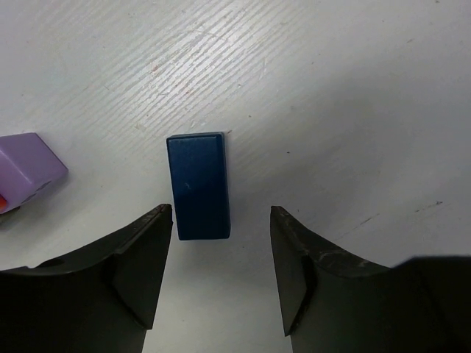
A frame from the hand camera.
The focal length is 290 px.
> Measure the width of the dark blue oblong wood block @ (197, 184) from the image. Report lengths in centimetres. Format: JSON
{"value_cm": 3.0}
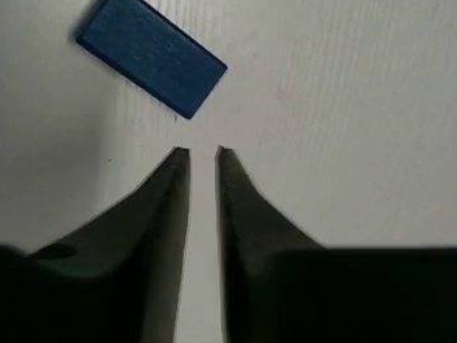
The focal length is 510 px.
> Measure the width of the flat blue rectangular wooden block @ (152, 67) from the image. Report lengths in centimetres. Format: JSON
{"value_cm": 2.9}
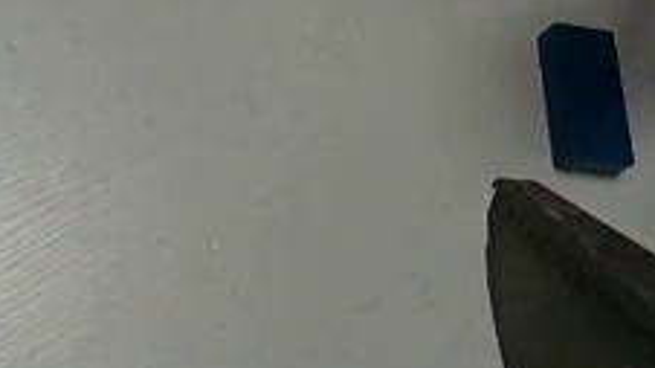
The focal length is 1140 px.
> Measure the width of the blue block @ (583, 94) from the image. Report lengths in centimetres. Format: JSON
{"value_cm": 3.2}
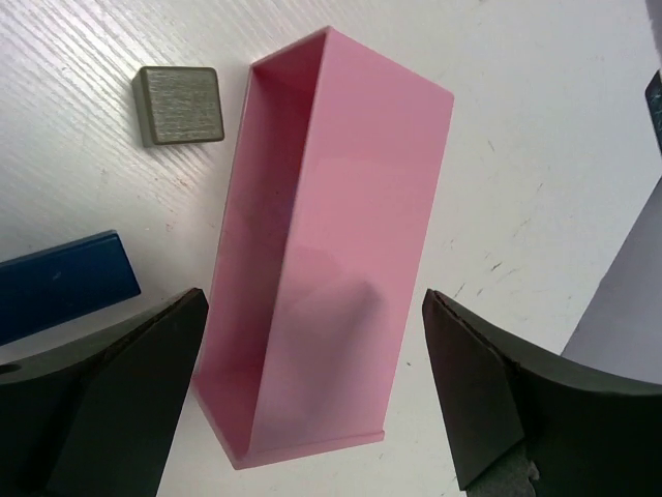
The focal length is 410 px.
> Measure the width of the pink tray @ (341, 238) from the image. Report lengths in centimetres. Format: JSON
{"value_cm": 9.9}
